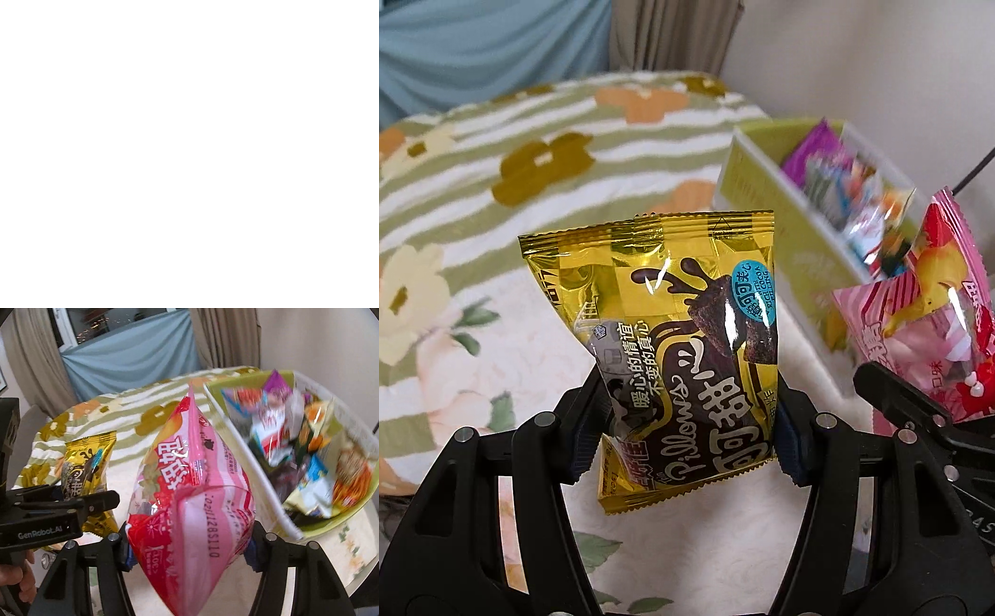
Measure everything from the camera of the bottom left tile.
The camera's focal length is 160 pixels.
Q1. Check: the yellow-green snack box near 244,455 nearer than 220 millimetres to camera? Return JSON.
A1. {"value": true}

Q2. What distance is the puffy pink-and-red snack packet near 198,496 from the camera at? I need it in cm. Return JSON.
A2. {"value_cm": 6.9}

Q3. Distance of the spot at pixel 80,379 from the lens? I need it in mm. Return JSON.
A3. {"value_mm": 1053}

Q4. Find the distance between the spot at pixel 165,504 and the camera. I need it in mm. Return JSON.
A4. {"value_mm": 68}

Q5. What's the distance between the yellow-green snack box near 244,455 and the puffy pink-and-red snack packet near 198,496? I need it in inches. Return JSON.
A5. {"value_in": 4.5}

